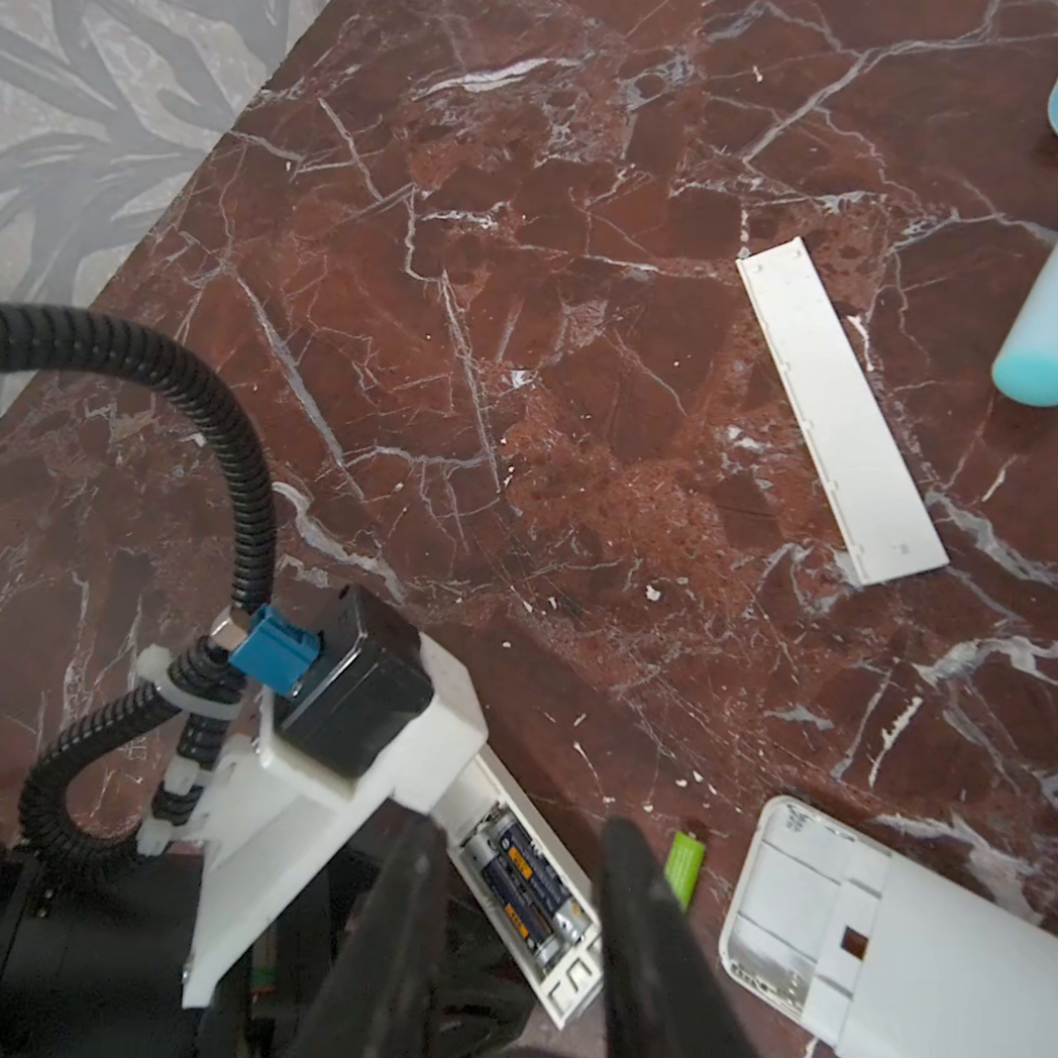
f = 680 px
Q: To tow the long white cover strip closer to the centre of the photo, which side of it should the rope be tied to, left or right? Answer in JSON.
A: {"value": "left"}
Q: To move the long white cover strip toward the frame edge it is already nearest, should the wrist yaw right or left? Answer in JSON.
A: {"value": "left"}
